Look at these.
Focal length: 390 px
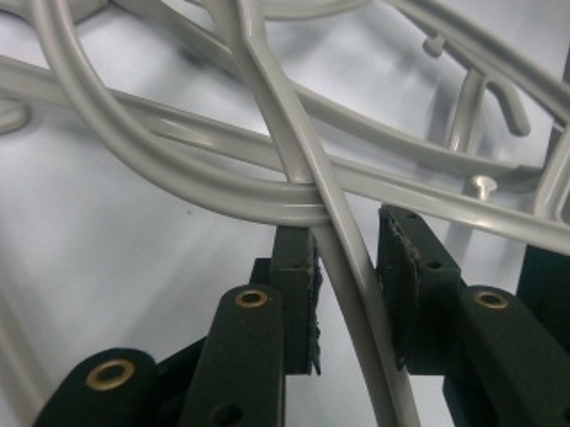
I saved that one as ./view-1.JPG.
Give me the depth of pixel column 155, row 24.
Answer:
Roughly 171 mm.
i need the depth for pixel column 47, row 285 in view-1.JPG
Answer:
Roughly 127 mm.
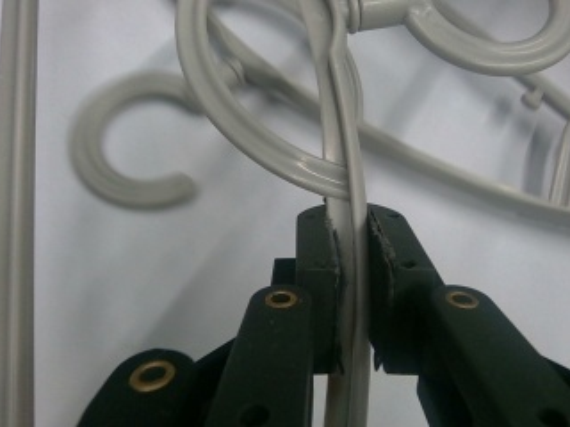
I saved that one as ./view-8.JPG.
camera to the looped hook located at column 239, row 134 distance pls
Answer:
Roughly 95 mm.
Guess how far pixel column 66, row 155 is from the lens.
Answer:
Roughly 174 mm.
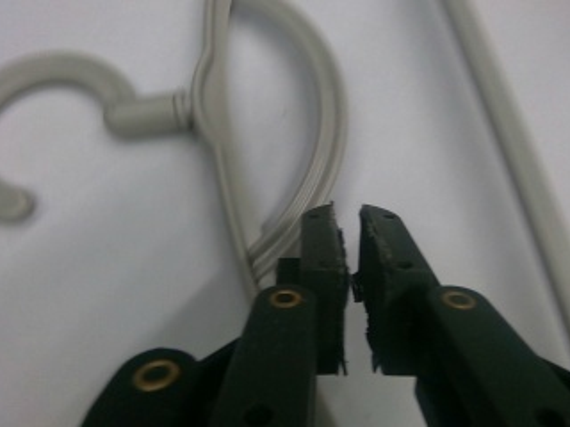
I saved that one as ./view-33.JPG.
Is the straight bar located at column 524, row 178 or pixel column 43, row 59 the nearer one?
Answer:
The straight bar located at column 524, row 178.
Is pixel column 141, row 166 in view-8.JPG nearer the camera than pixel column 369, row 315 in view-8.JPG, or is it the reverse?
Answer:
Pixel column 369, row 315 in view-8.JPG.
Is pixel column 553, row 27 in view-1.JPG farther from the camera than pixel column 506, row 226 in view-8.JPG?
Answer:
Yes.
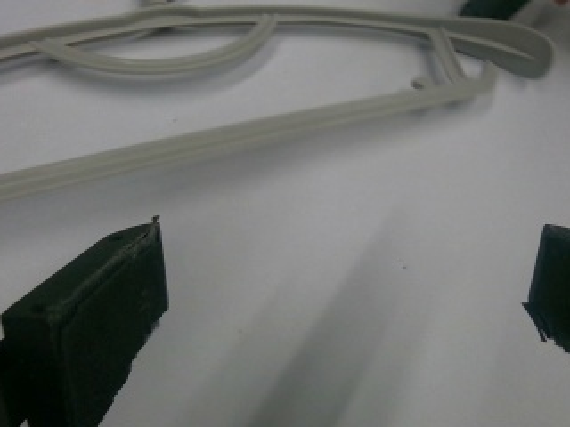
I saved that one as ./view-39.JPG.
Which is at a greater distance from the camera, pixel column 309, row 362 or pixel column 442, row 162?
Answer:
Pixel column 442, row 162.
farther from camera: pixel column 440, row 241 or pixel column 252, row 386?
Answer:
Pixel column 440, row 241.
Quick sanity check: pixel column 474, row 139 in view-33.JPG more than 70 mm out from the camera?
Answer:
Yes.
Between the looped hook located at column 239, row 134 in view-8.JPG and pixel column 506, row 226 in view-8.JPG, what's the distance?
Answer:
Roughly 145 mm.
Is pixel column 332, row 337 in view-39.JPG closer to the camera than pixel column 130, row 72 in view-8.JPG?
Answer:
Yes.
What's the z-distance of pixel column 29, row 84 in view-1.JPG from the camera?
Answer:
Roughly 112 mm.
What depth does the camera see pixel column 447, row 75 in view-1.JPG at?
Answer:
Roughly 198 mm.
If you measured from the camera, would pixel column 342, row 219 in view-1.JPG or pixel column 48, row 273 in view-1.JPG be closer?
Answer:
Pixel column 342, row 219 in view-1.JPG.
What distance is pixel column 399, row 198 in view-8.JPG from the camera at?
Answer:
Roughly 179 mm.
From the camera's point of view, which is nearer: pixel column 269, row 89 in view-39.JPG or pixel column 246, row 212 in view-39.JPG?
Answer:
Pixel column 246, row 212 in view-39.JPG.
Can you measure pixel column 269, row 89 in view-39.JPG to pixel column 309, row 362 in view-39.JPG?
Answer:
Roughly 142 mm.
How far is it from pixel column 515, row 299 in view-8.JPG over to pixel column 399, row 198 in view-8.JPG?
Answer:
Roughly 68 mm.
